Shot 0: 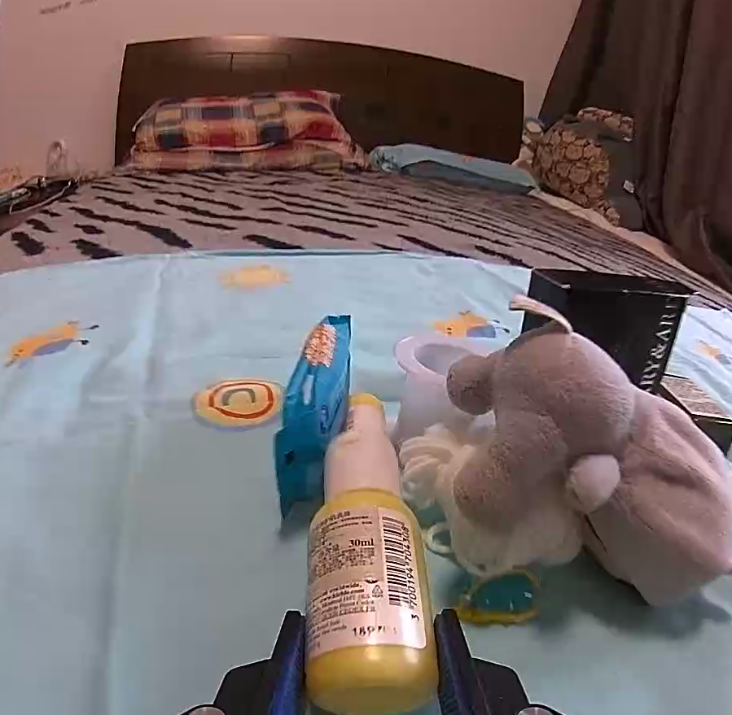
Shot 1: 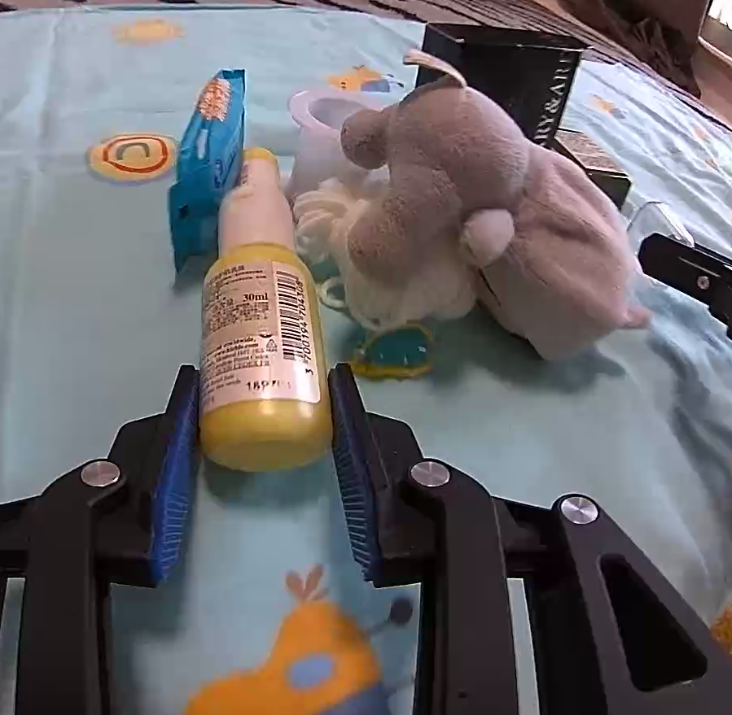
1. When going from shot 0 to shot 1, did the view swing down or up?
Down.
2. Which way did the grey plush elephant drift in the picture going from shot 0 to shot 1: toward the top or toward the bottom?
Toward the top.
